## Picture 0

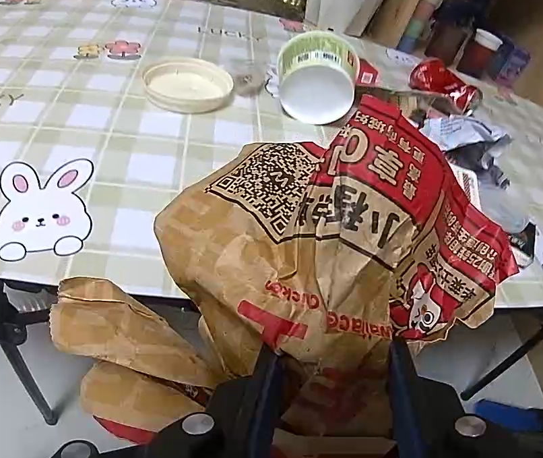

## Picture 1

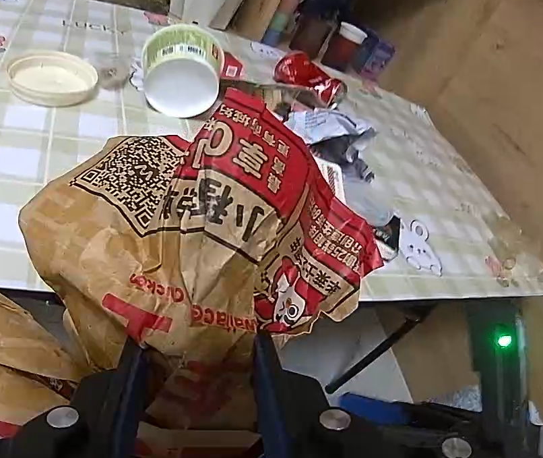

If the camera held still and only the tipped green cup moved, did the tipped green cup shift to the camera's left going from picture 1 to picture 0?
no
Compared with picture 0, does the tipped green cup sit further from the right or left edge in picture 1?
right
